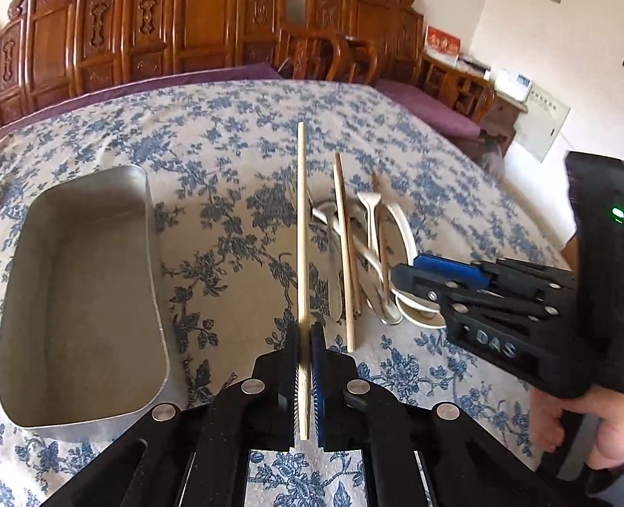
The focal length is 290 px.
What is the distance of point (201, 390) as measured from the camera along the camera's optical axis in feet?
0.522

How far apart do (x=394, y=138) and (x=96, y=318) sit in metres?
0.495

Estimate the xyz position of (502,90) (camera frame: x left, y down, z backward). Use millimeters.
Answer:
(-1193, -1025, -1289)

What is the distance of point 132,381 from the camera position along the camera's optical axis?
150mm

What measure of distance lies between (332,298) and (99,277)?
0.197 meters

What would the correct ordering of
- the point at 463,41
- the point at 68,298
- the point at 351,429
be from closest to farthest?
the point at 351,429, the point at 68,298, the point at 463,41

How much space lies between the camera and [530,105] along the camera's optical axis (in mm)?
1192

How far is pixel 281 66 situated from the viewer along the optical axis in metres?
0.974

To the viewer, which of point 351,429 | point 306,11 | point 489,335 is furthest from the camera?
point 306,11

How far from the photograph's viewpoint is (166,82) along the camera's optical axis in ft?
2.732

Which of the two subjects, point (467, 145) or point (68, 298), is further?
point (467, 145)

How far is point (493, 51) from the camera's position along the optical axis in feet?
4.193

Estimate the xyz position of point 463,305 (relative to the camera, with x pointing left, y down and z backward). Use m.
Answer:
(-0.078, 0.026, -0.131)

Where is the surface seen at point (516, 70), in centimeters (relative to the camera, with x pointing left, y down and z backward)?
(-129.2, -115.7, -118.5)

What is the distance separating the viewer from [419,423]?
2.69 inches

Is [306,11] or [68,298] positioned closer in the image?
[68,298]

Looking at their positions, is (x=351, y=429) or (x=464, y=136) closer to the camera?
(x=351, y=429)

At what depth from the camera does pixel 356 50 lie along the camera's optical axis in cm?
76.9

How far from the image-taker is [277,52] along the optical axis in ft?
3.411

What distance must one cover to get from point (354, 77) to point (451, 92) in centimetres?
67.0

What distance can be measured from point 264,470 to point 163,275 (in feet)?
0.533

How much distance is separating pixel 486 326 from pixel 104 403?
0.225 meters

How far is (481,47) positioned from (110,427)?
2348 millimetres
